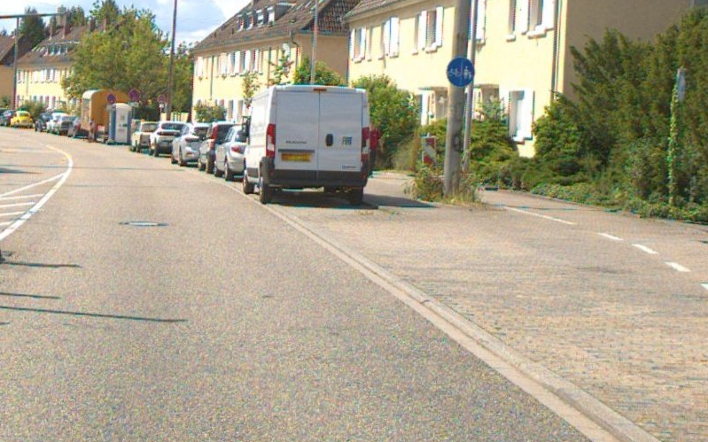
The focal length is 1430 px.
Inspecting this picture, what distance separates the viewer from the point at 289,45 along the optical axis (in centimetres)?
7796

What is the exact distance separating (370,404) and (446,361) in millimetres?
1473

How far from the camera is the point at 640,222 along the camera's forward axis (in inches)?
1004

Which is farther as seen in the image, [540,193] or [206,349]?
[540,193]

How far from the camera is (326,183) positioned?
2750 cm

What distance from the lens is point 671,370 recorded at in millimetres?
9630

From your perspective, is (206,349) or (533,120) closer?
(206,349)

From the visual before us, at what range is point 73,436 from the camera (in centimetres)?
691

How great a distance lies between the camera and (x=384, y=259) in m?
16.9

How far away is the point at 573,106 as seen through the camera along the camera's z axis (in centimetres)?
3608

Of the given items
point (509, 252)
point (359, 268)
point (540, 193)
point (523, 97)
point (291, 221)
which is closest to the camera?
point (359, 268)

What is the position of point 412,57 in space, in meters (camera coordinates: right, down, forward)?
(2.22, -5.94, 54.69)

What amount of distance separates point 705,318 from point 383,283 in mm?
3331

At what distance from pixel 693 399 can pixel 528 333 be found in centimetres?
270

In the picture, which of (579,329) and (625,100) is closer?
(579,329)

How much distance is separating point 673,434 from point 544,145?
1134 inches

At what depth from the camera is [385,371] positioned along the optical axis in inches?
359

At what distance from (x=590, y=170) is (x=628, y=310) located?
22580 millimetres

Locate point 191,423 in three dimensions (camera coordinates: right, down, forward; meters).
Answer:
(-0.83, 0.99, 7.37)

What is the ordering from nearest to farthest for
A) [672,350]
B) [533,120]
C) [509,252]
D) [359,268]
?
[672,350] < [359,268] < [509,252] < [533,120]

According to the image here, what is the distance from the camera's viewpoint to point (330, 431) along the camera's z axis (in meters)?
7.28

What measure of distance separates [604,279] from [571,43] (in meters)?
24.2

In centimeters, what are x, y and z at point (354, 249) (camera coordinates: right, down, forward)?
(0, 34, 1804)
